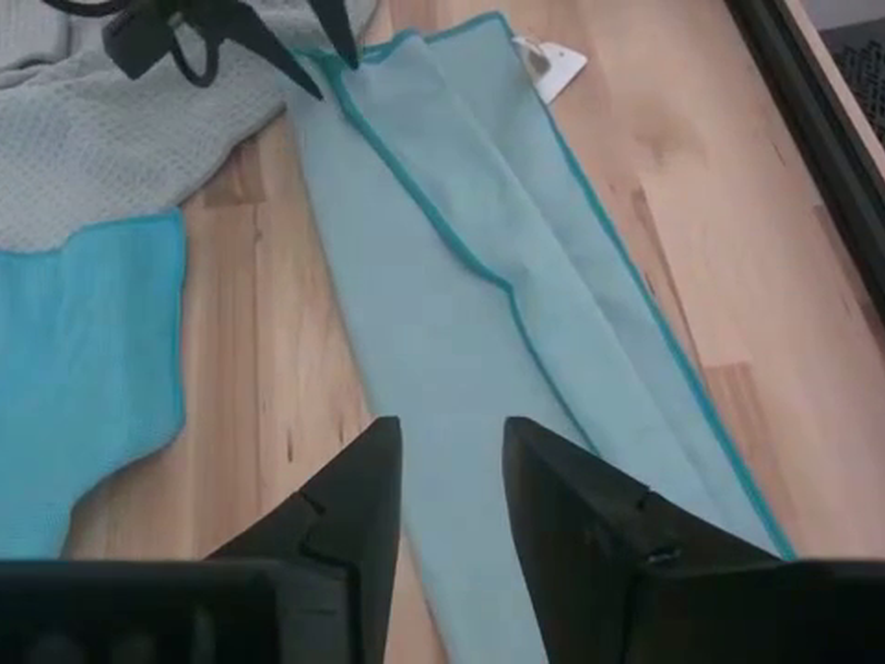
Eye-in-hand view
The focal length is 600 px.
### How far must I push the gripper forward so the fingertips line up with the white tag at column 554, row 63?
33.1 centimetres

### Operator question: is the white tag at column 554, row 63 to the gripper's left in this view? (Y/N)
N

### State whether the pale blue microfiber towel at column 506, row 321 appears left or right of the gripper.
right

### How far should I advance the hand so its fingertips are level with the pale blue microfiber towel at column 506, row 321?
20.7 centimetres

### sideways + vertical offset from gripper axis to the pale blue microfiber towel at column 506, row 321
right by 4.8 centimetres / down by 5.0 centimetres

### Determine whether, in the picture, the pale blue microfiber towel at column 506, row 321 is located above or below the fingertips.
above

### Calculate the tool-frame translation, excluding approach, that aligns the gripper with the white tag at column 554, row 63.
right by 9.2 centimetres / up by 8.6 centimetres

